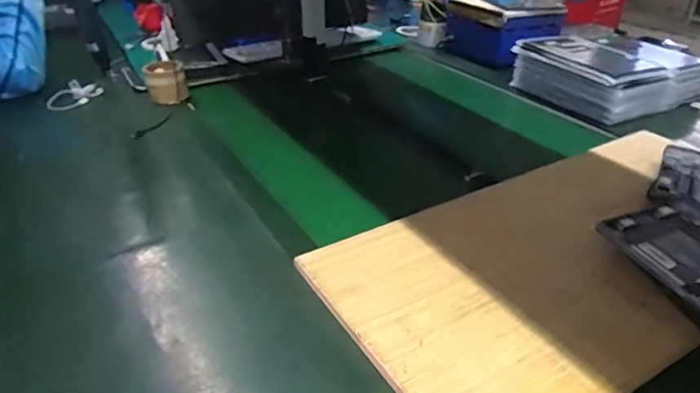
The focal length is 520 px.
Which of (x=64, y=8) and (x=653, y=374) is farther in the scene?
(x=64, y=8)

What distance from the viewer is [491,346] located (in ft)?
1.77

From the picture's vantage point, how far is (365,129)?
3.906 ft

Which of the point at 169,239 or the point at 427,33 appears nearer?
the point at 169,239

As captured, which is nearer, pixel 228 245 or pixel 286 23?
pixel 228 245

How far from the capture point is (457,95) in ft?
4.40

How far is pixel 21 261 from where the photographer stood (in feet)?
2.59

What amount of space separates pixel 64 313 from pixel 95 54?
22.59 inches

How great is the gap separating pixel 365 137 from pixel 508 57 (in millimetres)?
415

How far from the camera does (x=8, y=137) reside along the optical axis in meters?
1.16

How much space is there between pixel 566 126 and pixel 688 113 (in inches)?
9.97

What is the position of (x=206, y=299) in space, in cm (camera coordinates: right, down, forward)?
(-17.6, 12.6, 64.1)

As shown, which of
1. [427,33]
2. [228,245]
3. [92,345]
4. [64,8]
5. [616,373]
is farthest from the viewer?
[64,8]

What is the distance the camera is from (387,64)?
4.904ft

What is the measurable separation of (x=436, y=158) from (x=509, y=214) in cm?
52.7

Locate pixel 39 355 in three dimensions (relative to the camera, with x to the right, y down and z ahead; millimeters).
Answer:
(-351, 179, 593)

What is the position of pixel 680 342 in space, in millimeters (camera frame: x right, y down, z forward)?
(337, 150, 536)

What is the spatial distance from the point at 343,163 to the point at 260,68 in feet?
1.20

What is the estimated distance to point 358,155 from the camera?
1.21 m

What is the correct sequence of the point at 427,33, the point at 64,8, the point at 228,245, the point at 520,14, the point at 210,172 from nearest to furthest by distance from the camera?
the point at 228,245
the point at 210,172
the point at 520,14
the point at 427,33
the point at 64,8

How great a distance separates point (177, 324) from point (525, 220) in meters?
0.46

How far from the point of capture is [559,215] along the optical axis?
2.268 ft

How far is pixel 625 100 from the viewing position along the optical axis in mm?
1017
